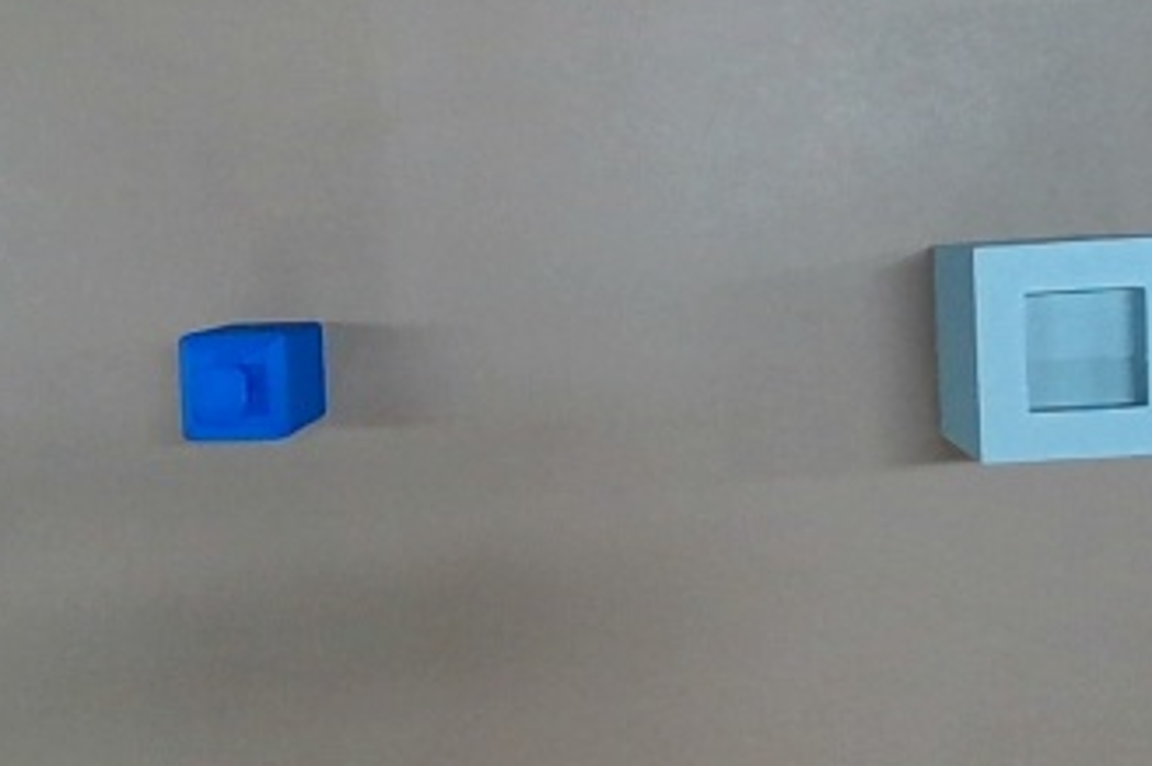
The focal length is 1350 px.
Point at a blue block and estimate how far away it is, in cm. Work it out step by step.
Location: (253, 379)
Opposite edges: (181, 387), (325, 378)
Size in the image = sqrt((325 - 181)^2 + (387 - 378)^2) = 144 px
Real size: about 6.6 cm
Depth = focal length * real size / size in the image = 1350 * 6.6 / 144 = 61.9 cm
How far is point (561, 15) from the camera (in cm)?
62.5
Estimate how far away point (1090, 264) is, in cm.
55.3
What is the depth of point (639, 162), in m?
0.630
